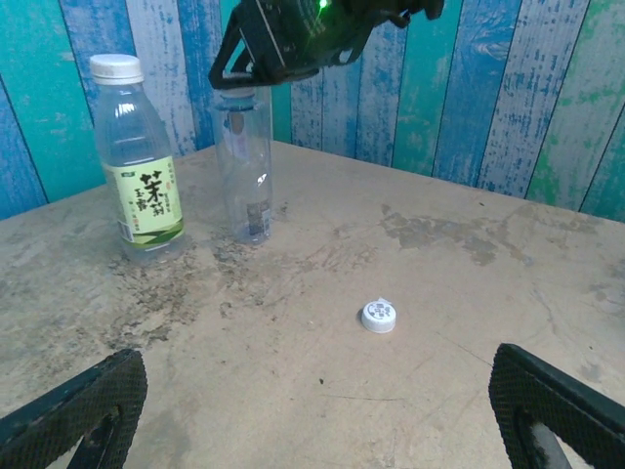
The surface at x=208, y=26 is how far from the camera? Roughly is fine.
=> around 0.69 metres
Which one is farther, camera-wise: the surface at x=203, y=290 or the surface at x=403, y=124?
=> the surface at x=403, y=124
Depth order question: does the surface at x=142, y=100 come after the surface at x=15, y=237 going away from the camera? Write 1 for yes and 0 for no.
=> 0
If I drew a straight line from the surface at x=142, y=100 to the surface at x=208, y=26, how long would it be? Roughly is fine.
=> around 0.43 metres
